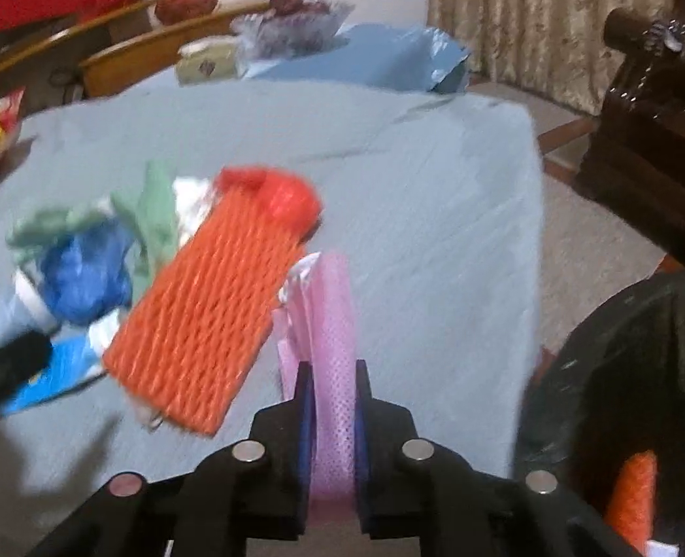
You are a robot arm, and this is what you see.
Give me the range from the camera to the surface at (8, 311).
19.7cm
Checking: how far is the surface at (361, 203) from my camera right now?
30.7cm
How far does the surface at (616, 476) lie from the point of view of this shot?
18.6cm
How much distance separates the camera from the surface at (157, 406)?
16.1cm
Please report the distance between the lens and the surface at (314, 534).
13.9cm
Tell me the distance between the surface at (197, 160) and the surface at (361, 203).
20.5cm
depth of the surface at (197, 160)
39.9cm
